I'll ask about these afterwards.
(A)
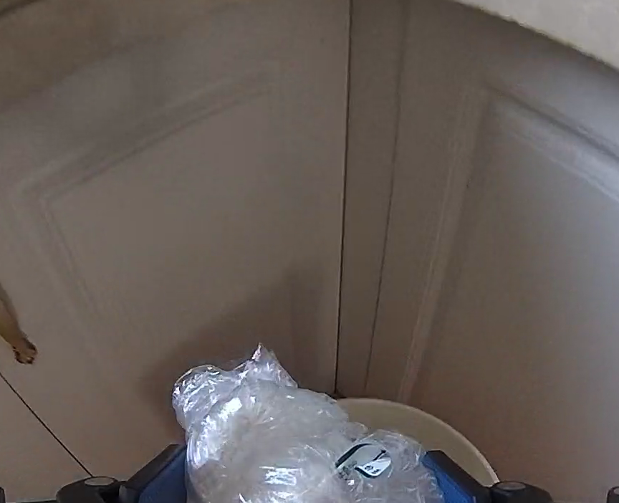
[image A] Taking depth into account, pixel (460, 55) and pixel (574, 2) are 13.9cm apart.
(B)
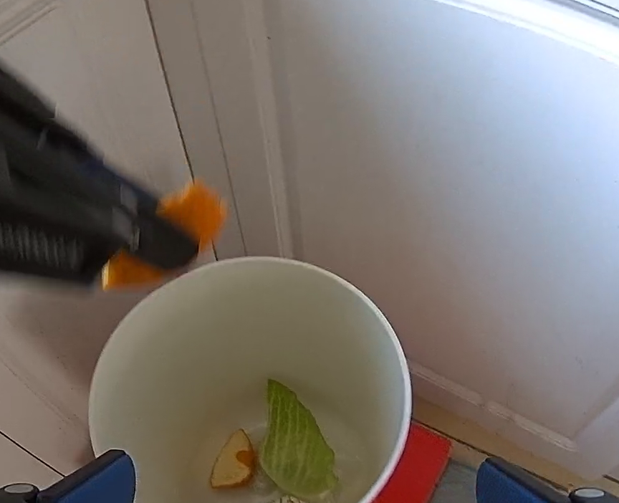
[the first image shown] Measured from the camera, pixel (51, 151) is 31.5cm away.
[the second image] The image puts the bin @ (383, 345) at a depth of 40.7cm.
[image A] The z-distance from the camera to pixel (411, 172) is 49.9cm.
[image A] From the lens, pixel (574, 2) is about 24.5cm away.
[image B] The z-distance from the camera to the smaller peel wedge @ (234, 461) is 55.7cm.
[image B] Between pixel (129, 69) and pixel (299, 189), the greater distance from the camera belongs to pixel (299, 189).
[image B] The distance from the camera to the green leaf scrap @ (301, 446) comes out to 54.4cm.
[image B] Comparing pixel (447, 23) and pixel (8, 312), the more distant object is pixel (8, 312).
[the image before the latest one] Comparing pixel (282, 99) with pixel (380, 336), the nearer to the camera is pixel (282, 99).
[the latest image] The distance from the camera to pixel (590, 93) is 31.6cm.
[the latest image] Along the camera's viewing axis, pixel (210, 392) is 54.9cm out.
